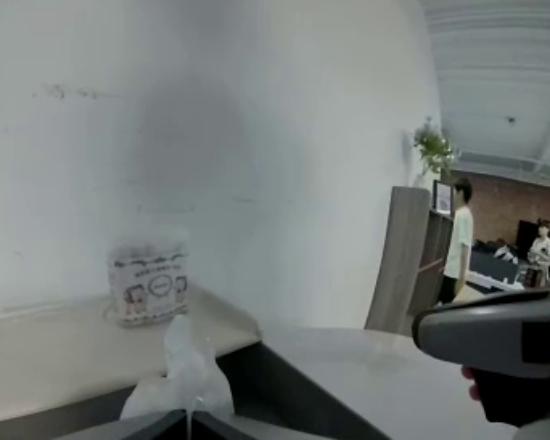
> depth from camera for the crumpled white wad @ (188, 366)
10.3 cm
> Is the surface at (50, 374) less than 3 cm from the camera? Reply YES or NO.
NO
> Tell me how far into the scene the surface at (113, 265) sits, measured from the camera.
15.0 cm
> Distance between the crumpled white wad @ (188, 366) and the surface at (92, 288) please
22.2 cm
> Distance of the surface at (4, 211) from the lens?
16.0 cm
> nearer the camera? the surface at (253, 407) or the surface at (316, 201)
the surface at (253, 407)
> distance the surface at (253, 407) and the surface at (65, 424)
14.8 cm
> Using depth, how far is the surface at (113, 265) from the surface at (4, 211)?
17.0 cm
